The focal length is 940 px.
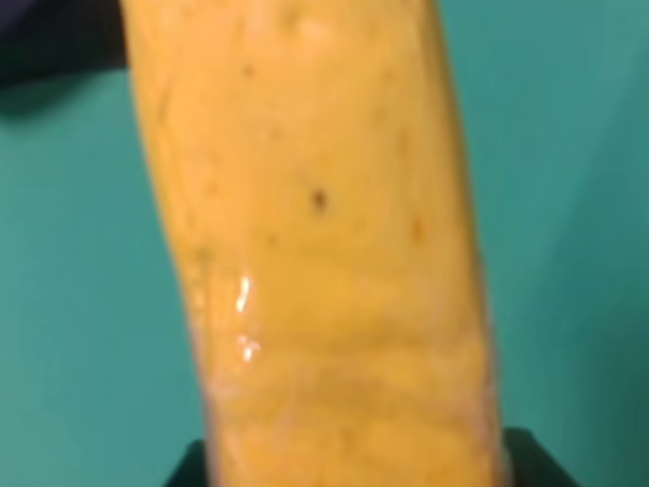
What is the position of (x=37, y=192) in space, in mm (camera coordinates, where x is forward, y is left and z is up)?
(307, 93, 17)

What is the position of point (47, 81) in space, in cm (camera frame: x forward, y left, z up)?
(30.3, 8.9, 5.2)

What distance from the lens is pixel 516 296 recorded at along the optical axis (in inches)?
11.39

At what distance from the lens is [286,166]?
9.6 cm

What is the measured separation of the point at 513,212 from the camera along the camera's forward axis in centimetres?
28.7

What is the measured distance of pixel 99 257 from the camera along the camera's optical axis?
12.06 inches

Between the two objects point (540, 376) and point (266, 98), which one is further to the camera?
point (540, 376)

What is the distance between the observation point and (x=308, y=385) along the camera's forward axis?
0.100m

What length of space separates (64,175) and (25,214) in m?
0.018

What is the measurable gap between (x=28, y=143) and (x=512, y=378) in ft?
0.562

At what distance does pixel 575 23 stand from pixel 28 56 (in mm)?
163

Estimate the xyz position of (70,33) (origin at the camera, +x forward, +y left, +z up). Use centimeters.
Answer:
(28.5, 7.7, 6.3)

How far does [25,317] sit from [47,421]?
0.115ft

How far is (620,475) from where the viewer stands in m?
0.290

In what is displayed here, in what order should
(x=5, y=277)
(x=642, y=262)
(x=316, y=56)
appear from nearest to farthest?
(x=316, y=56) → (x=642, y=262) → (x=5, y=277)

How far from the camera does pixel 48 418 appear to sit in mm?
314

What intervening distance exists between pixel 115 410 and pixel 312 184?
0.233 m

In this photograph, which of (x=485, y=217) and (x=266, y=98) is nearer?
(x=266, y=98)

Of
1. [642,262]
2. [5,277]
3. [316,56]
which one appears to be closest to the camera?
[316,56]

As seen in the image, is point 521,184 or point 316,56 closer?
point 316,56

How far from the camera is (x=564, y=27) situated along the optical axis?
0.280 meters

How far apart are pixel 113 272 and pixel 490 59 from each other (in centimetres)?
13.7

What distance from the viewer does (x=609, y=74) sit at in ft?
0.916
